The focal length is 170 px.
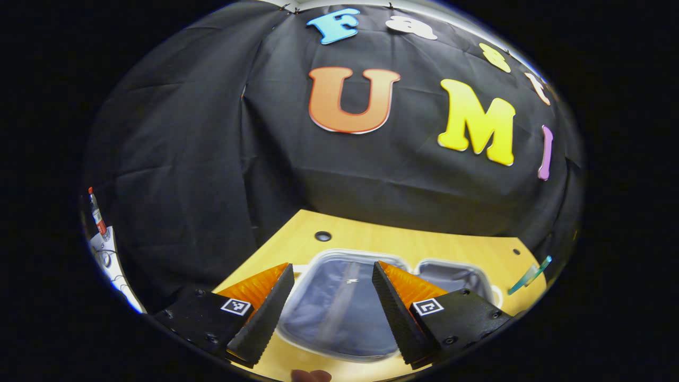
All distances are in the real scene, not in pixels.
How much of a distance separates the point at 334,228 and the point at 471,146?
56.5 cm

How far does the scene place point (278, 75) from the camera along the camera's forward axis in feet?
1.495

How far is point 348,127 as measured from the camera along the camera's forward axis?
50.7 cm

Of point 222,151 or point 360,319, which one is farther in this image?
point 222,151

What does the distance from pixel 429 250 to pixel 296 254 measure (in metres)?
0.395

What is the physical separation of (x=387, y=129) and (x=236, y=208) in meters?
0.649

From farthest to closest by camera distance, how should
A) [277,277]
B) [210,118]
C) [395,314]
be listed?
[210,118] → [277,277] → [395,314]

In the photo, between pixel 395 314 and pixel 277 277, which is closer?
pixel 395 314

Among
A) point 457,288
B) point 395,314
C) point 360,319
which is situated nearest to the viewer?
point 395,314

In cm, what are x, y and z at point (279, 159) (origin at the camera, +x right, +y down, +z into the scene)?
(-21.3, -14.4, 58.3)

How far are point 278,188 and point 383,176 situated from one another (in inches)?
15.60

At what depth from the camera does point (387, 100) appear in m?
0.452

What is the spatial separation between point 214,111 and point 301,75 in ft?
1.151

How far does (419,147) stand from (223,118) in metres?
0.693

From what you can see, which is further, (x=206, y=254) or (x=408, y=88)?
(x=206, y=254)

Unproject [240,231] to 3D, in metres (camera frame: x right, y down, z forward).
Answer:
(-0.420, 0.182, 0.626)

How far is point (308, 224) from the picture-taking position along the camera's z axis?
528mm

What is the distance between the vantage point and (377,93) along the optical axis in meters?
0.450

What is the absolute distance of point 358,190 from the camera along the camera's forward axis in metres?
0.567

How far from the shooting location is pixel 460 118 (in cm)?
40.3

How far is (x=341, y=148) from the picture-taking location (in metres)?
0.534

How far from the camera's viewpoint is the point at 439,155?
466 millimetres

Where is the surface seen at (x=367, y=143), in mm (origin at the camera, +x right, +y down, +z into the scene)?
(95, -183, 512)
